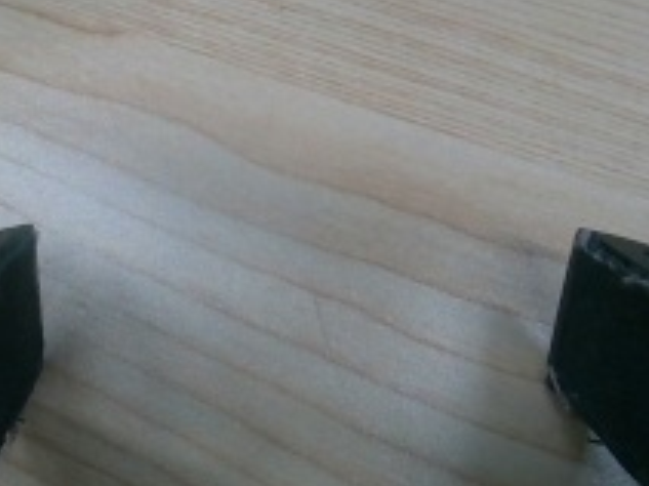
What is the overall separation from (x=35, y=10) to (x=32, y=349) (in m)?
0.109

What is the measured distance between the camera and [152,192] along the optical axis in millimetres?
141

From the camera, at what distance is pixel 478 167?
0.501ft

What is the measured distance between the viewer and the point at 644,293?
0.083m

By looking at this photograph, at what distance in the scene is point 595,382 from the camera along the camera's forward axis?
3.66 inches

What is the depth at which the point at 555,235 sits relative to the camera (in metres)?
0.145

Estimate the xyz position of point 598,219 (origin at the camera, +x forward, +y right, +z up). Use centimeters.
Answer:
(14.7, 5.6, 0.5)

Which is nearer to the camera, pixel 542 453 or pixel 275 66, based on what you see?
pixel 542 453

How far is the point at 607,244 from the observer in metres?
0.093

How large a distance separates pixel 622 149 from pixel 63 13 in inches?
5.41

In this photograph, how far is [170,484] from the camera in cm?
11.4

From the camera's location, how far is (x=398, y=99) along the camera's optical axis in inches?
6.28

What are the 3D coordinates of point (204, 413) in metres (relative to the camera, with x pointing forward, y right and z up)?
(0.120, -0.022, -0.031)

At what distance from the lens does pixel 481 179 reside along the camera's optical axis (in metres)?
0.151

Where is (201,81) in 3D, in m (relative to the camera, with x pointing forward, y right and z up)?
(0.156, -0.029, 0.038)

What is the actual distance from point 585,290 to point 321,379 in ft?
0.167

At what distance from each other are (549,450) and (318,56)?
0.326 feet
